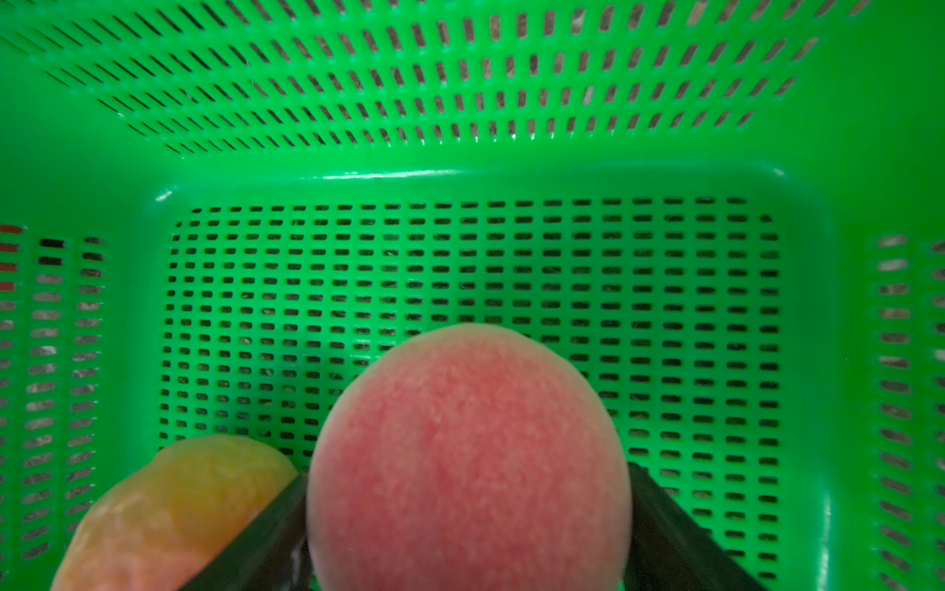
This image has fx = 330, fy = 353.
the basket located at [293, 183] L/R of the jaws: left
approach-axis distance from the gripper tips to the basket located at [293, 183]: 9.8cm
